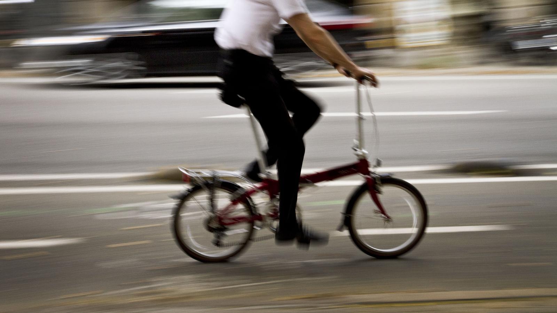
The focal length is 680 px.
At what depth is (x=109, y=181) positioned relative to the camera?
612 cm

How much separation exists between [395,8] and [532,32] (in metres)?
3.42

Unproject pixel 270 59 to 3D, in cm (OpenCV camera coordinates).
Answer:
(-5, -56, 392)

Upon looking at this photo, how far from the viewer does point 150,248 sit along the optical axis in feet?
14.8

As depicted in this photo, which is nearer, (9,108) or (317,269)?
(317,269)

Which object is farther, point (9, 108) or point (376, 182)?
point (9, 108)

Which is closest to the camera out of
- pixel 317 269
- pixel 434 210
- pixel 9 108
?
pixel 317 269

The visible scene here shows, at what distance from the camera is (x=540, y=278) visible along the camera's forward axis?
3.91 m

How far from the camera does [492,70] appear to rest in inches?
488

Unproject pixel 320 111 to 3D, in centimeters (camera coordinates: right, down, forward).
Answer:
(26, -27, 412)

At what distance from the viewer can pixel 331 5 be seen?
11305 millimetres

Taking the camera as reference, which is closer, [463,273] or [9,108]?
[463,273]

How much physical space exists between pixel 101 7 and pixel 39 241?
41.5 ft

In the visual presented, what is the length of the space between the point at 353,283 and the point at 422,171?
2.61m

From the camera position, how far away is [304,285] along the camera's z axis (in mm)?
3887

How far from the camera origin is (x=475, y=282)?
3.88 m

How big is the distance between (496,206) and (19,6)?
509 inches

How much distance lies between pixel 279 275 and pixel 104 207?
1.97 meters

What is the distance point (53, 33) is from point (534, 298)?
42.3 ft

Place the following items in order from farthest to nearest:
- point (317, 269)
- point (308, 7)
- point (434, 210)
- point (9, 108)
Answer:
point (308, 7)
point (9, 108)
point (434, 210)
point (317, 269)

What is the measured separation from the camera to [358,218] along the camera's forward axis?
4273 mm

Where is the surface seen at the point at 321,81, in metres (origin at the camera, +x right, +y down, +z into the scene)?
(0.71, -1.23, 11.18)

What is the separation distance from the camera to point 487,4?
15.2 meters
